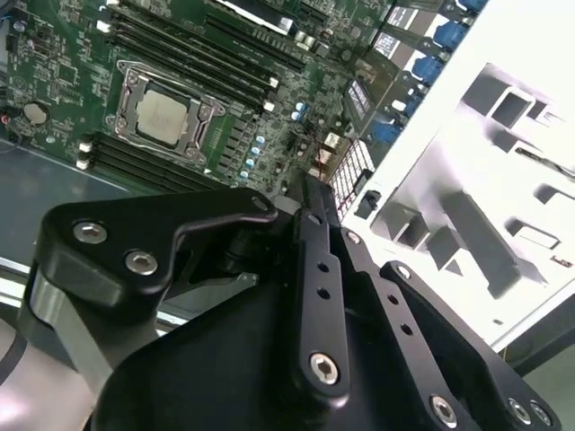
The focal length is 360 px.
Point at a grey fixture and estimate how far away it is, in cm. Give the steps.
Pixel: (467, 225)
Opposite edges: (465, 249), (497, 231)
Size in the image = sqrt((497 - 465)**2 + (249 - 231)**2) = 37 px
Actual size ~ 3.3 cm
Distance = focal length * actual size / size in the image = 360 * 3.3 / 37 = 32.1 cm
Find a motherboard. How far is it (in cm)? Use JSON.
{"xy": [62, 62], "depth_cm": 31.6}
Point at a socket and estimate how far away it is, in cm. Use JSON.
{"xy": [162, 113], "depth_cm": 33.1}
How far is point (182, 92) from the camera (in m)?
0.322
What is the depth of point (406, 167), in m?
0.196
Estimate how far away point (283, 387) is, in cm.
6.3
